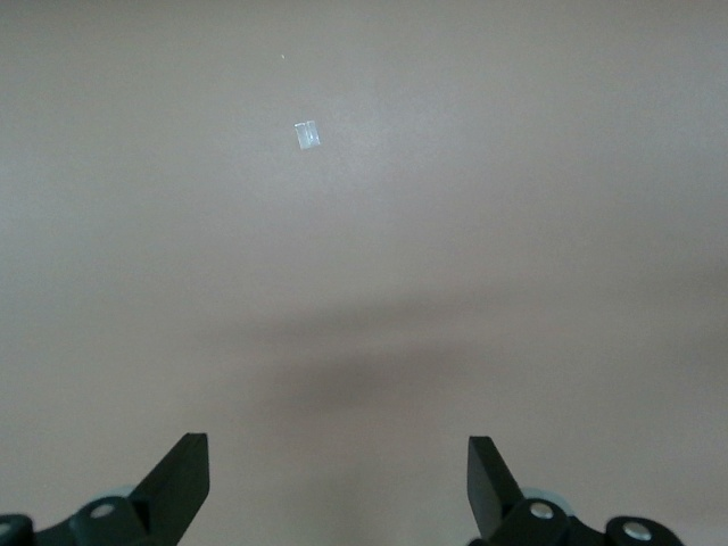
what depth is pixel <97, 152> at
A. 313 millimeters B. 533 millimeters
B. 533 millimeters
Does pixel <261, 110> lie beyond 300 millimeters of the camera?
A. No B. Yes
B. Yes
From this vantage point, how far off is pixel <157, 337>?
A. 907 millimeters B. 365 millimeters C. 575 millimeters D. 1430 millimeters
C. 575 millimeters
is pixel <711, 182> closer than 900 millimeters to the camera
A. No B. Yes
B. Yes
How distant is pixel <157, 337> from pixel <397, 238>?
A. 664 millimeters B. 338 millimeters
B. 338 millimeters
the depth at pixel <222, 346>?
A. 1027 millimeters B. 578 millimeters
B. 578 millimeters
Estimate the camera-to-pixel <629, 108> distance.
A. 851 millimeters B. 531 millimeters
B. 531 millimeters
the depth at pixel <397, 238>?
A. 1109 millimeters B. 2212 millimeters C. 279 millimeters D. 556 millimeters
D. 556 millimeters
